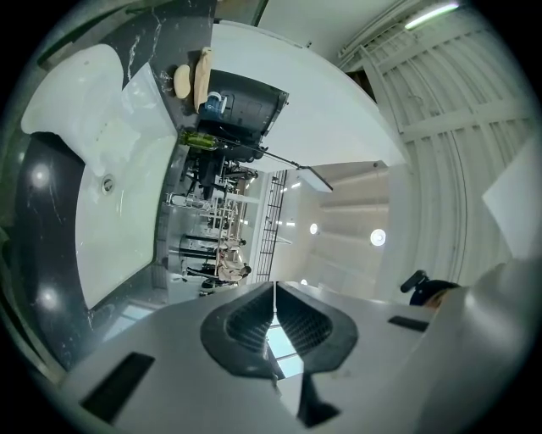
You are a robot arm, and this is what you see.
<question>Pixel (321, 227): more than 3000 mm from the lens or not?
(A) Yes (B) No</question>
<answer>(A) Yes</answer>
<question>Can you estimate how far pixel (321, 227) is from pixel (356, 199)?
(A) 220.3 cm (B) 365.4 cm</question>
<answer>(A) 220.3 cm</answer>
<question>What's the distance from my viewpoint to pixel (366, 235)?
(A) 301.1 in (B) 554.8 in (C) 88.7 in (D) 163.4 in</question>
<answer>(D) 163.4 in</answer>
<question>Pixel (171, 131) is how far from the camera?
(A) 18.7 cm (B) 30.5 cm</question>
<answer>(B) 30.5 cm</answer>
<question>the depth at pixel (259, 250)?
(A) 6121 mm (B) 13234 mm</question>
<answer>(A) 6121 mm</answer>
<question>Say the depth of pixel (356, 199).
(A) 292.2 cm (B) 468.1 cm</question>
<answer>(B) 468.1 cm</answer>
